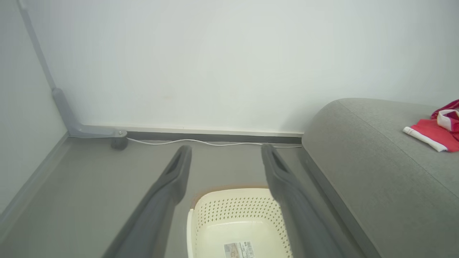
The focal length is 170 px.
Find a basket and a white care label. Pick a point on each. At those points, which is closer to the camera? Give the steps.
Basket: at (235, 223), depth: about 54.9 cm
White care label: at (239, 249), depth: about 49.4 cm
Comparison: 49.4 < 54.9
Closer to the camera: white care label
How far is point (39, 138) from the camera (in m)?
0.527
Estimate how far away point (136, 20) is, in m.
0.517
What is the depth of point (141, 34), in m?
0.543
